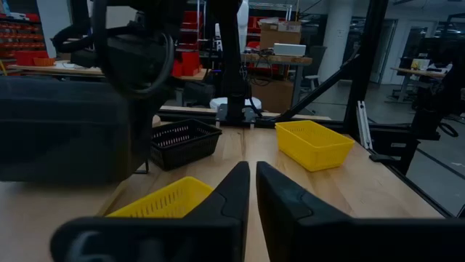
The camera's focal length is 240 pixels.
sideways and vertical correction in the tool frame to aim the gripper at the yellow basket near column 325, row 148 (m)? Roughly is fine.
0.18m right; 0.14m down.

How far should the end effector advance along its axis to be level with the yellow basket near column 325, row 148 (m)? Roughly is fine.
Around 0.35m.

